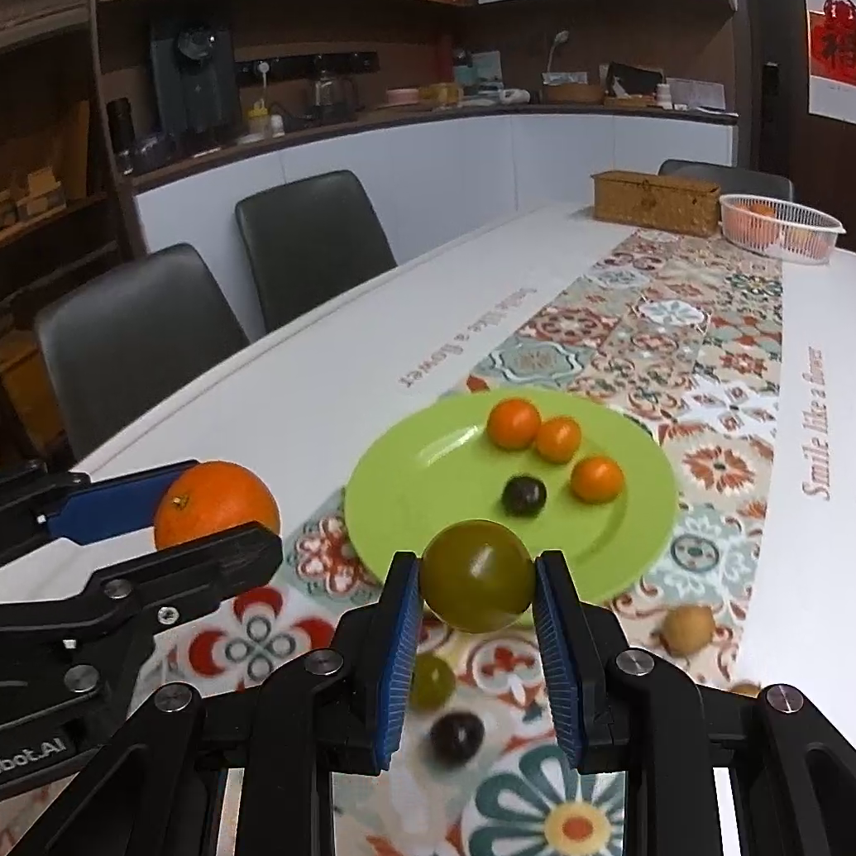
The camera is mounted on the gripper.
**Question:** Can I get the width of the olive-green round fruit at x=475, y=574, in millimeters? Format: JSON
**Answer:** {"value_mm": 25}

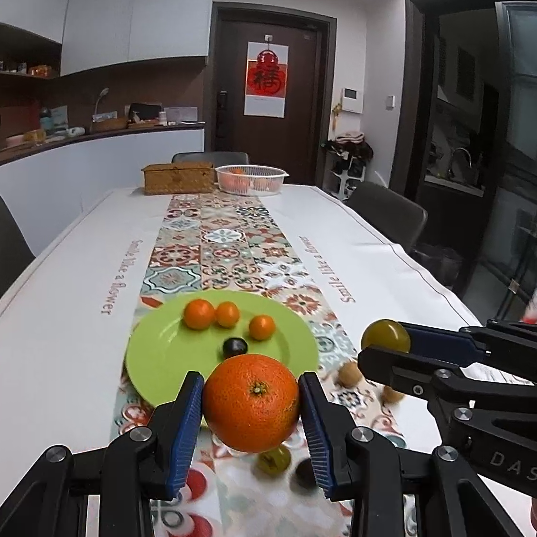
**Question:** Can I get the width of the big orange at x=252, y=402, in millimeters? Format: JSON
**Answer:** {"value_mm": 37}

